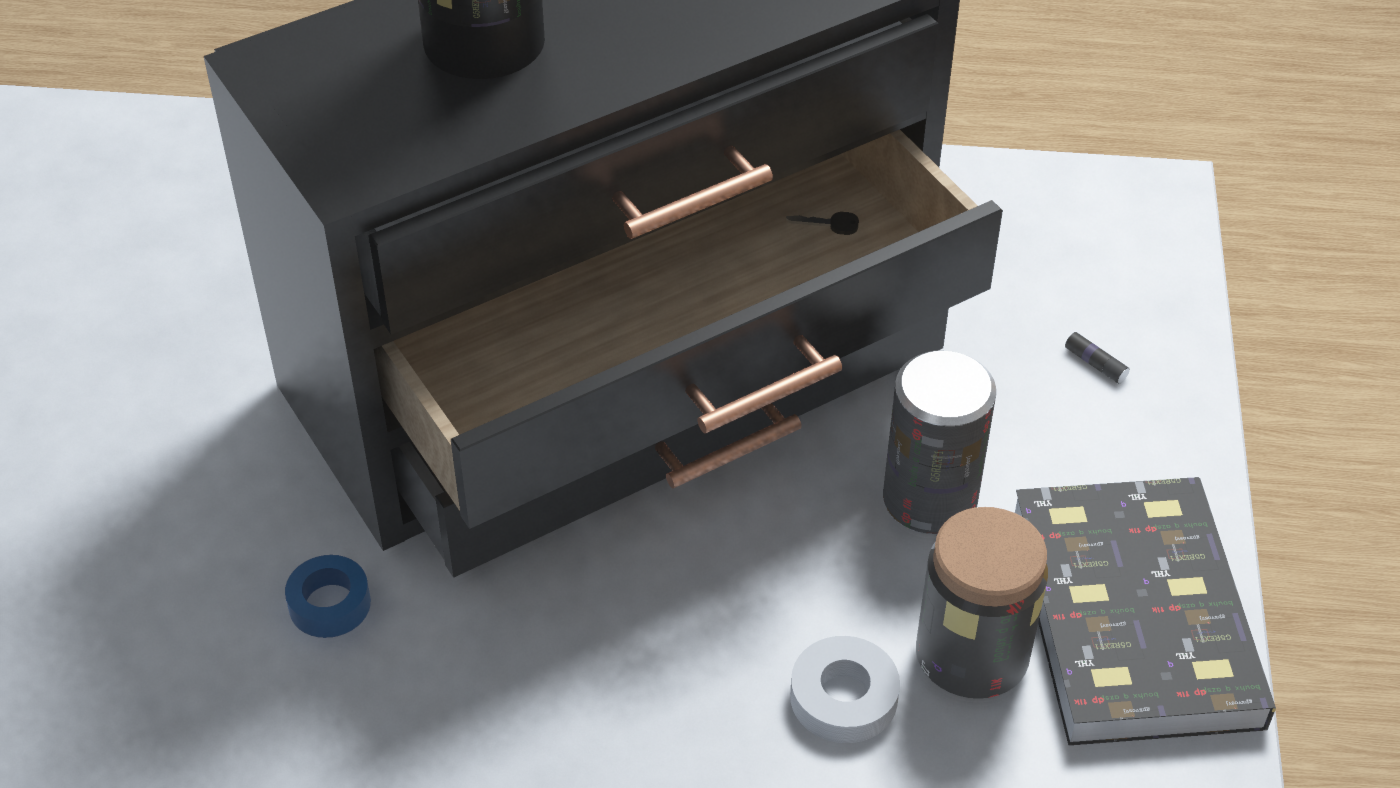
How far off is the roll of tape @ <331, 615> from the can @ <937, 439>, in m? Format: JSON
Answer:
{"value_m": 0.41}
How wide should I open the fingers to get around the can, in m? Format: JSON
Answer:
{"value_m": 0.06}
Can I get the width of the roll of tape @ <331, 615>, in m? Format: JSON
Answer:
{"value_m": 0.05}
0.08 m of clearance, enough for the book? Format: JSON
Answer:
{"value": false}
